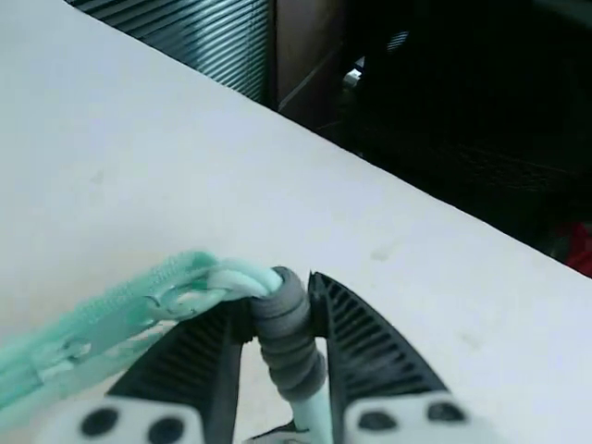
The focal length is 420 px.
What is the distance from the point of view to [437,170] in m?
0.73

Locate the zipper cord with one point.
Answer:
(287, 338)

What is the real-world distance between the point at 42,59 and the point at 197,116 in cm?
22.4

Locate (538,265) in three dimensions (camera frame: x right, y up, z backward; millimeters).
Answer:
(245, -46, -440)

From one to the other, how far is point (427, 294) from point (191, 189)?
262mm

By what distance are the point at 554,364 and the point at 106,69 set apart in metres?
0.60

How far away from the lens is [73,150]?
1.472 feet

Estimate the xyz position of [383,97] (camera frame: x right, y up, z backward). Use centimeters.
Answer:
(12.5, 20.1, -67.2)

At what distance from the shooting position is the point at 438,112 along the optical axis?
656mm

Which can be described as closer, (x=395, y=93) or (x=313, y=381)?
(x=313, y=381)

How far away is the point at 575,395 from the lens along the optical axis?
1.162 feet

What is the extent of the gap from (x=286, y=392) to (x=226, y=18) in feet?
3.88

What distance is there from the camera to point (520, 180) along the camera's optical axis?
696 millimetres

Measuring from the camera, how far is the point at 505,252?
44.4 centimetres

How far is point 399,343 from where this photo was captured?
10.0 cm

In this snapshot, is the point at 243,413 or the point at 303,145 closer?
the point at 243,413

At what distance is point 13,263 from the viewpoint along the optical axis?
357 millimetres

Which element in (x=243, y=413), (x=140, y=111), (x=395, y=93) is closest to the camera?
(x=243, y=413)
